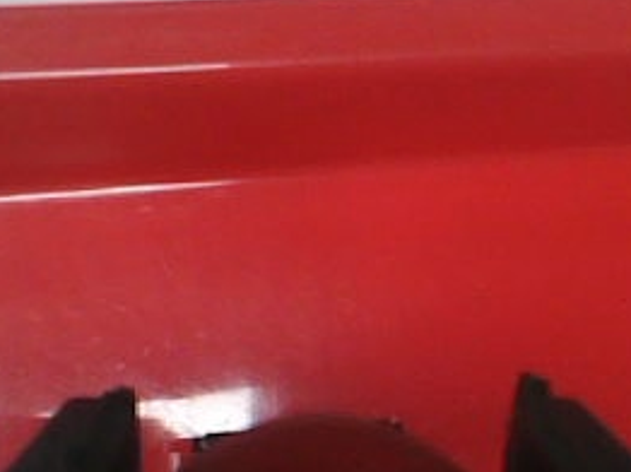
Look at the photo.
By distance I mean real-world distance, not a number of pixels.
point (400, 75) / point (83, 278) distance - 2.4 inches
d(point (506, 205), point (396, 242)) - 0.8 inches
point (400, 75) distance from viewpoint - 7.1 inches
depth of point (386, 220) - 8.1 inches
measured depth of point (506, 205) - 8.2 inches
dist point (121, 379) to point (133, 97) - 1.9 inches
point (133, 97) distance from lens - 6.9 inches
